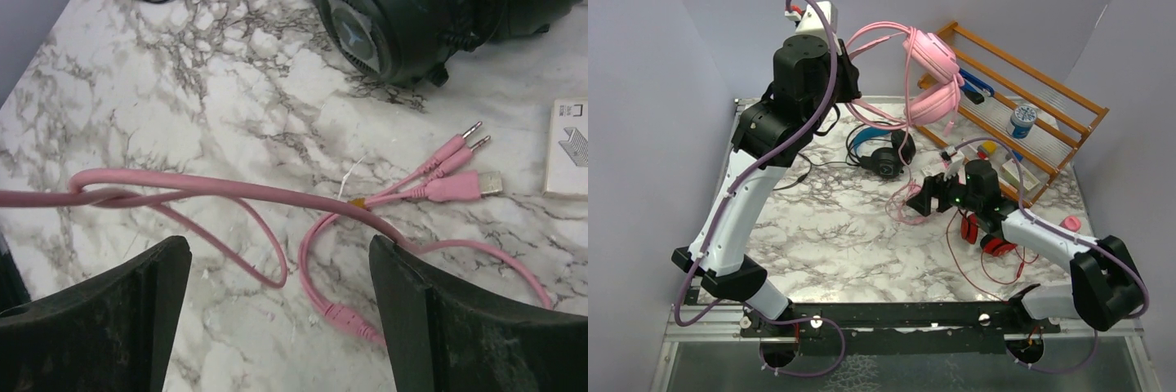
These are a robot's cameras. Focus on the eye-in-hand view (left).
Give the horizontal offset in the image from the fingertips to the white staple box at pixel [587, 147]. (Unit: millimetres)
right: 163 millimetres

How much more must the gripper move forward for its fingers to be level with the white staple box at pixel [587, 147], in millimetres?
58 millimetres

